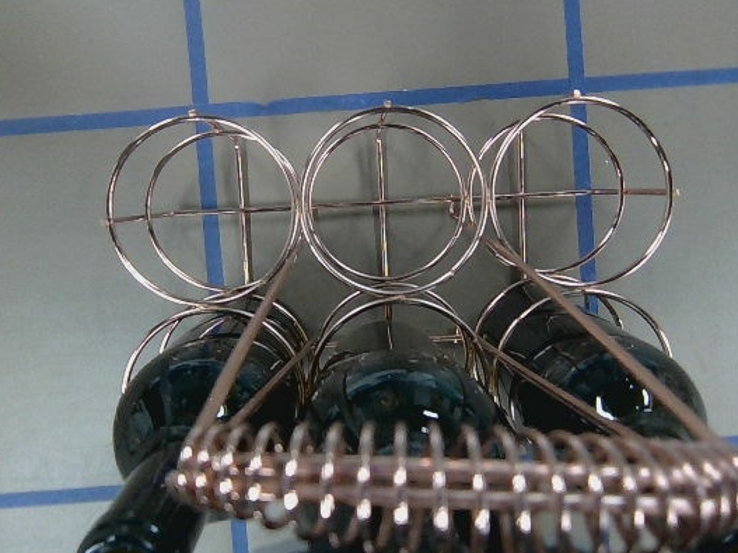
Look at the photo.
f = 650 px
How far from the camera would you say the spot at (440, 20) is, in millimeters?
397
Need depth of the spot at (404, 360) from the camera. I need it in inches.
8.4
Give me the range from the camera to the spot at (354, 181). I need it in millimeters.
406
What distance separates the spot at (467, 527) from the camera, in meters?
0.118
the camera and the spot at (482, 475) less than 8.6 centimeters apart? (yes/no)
no
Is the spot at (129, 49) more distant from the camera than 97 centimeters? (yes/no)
no
